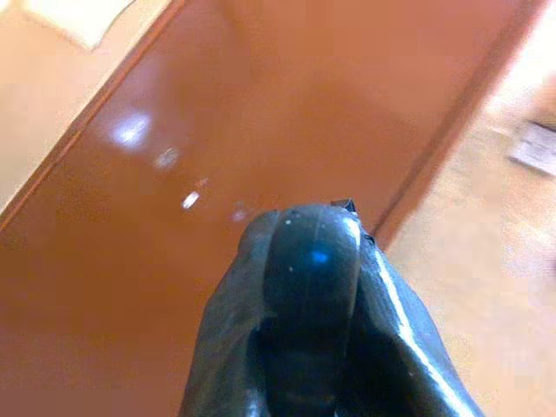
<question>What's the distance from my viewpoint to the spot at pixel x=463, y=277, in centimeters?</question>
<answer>Approximately 65.0 centimeters.</answer>
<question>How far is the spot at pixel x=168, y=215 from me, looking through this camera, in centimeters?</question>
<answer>82.3 centimeters from the camera.</answer>
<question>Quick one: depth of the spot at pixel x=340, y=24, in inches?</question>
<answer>Estimated at 33.6 inches.</answer>
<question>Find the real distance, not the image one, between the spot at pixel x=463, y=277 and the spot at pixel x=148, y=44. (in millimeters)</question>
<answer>Just about 949 millimeters.</answer>
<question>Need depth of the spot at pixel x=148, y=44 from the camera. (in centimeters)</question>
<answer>Roughly 96.2 centimeters.</answer>
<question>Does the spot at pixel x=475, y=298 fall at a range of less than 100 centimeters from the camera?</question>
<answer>Yes.</answer>
